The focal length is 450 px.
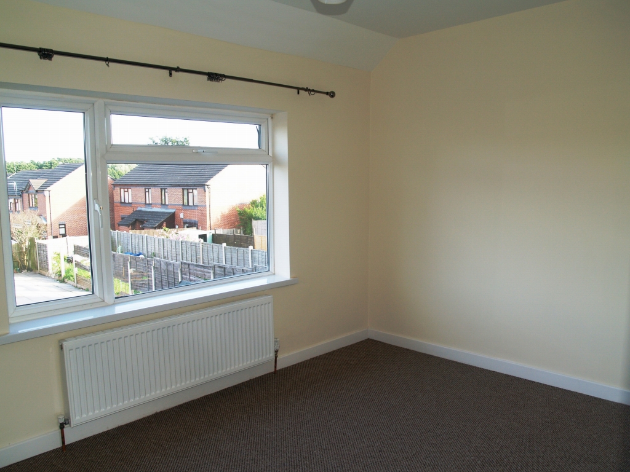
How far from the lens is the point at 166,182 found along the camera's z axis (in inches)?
122

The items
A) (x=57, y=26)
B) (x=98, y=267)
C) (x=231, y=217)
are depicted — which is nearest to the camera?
(x=57, y=26)

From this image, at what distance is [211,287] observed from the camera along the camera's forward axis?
133 inches

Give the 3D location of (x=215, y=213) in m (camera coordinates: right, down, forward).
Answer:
(-0.75, -0.17, 3.36)

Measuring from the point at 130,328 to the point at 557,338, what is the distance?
293 centimetres

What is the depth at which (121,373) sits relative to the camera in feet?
8.70

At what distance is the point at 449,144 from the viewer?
142 inches

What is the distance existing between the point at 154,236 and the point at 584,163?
2985 mm

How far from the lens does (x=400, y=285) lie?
4.04 metres

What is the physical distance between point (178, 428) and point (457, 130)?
2.96 metres

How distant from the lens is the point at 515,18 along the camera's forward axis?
3.20m

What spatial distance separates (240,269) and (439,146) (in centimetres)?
191

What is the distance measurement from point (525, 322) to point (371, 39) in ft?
8.34

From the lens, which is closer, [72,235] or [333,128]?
[72,235]

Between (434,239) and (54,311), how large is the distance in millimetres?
2823

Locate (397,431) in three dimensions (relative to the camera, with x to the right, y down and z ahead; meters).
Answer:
(0.51, 1.19, 2.72)

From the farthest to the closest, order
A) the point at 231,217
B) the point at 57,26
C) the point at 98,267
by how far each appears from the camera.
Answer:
the point at 231,217, the point at 98,267, the point at 57,26

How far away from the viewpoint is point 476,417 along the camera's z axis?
9.33ft

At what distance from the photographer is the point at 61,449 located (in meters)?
2.52

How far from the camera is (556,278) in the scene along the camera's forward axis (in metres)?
3.20

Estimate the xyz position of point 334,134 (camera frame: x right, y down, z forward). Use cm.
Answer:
(17, -87, 381)

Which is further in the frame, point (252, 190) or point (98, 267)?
point (252, 190)

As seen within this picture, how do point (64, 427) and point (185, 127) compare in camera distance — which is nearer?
point (64, 427)
